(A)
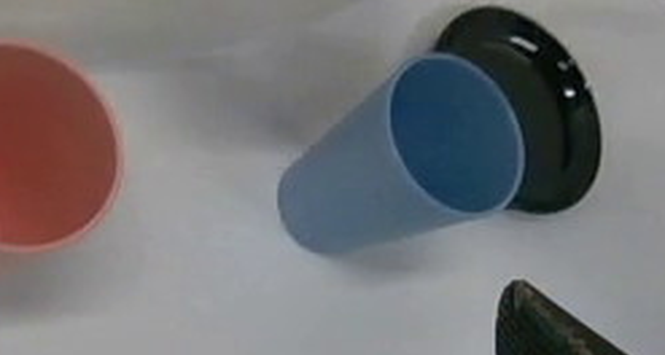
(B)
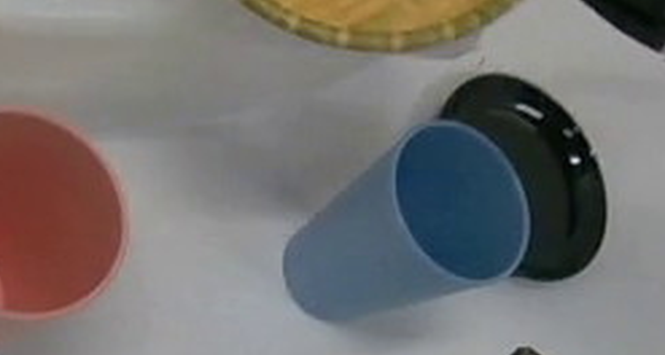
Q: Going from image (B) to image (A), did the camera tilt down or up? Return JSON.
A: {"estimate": "down"}
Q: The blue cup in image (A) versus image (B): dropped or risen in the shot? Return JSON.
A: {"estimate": "risen"}
